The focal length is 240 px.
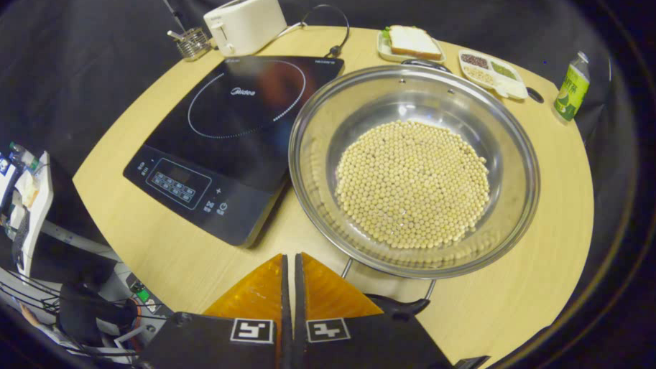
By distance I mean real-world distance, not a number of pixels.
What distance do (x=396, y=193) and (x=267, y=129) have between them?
0.568ft

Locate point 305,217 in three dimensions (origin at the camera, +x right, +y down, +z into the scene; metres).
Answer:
(-0.025, 0.042, 0.258)

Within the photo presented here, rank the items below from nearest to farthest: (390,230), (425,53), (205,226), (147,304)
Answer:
(205,226), (390,230), (425,53), (147,304)

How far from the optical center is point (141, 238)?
240 mm

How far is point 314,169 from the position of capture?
237mm

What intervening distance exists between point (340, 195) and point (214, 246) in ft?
0.532

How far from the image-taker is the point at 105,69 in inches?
19.33

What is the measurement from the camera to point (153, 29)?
0.456 metres

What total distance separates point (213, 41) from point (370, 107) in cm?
66.0

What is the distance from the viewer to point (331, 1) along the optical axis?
1.693 feet

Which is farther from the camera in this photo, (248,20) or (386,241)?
(248,20)

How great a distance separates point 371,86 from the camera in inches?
10.72

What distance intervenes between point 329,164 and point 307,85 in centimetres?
14.8

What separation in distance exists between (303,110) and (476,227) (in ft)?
0.809

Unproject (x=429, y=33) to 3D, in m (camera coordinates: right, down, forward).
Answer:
(0.348, -0.514, 0.526)

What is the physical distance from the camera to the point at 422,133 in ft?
0.942

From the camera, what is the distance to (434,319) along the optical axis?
0.187 meters

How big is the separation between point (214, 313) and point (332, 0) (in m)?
0.842

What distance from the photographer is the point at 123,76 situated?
557 millimetres

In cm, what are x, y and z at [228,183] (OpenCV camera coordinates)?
(-10.3, 0.0, 22.5)

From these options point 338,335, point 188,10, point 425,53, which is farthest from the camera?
point 188,10

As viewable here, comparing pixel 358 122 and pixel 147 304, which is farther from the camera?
pixel 147 304

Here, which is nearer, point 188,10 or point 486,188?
point 486,188
